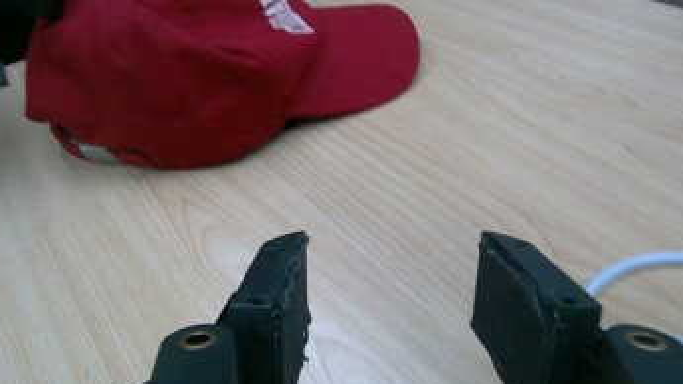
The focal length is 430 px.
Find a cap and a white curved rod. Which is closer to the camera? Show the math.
Cap: pixel (195, 80), depth ~ 24.9 cm
White curved rod: pixel (676, 260), depth ~ 20.7 cm
Compare the depths: 20.7 < 24.9
Answer: white curved rod
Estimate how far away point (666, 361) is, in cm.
6.3
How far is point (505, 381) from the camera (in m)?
0.09
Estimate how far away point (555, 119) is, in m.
0.29
